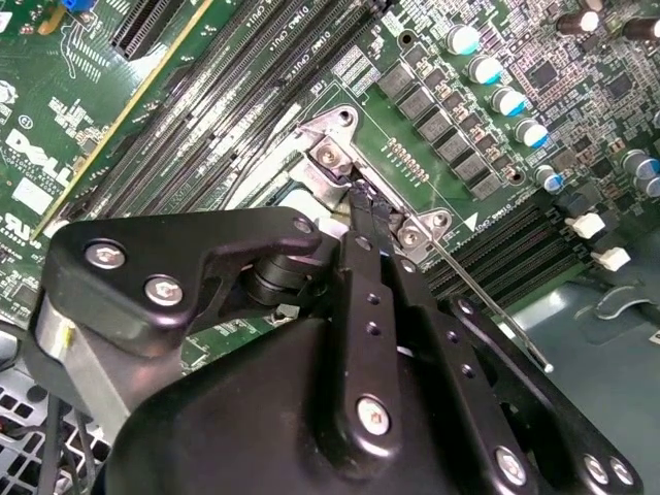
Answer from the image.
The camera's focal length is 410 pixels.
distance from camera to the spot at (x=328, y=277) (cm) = 11.3
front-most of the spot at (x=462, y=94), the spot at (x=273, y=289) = spot at (x=273, y=289)
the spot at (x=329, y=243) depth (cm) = 12.2
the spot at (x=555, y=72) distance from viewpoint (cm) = 13.6
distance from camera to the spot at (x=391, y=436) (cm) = 6.1
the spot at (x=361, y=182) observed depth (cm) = 15.6
